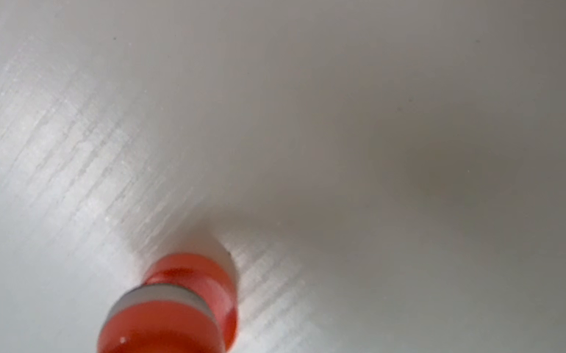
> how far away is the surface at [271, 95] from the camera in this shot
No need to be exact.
11cm
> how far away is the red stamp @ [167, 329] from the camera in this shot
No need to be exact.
9cm
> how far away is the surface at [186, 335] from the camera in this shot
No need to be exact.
9cm
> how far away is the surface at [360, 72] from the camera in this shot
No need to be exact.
12cm
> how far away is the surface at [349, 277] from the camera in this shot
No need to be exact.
13cm
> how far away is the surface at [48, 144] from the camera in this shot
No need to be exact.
11cm
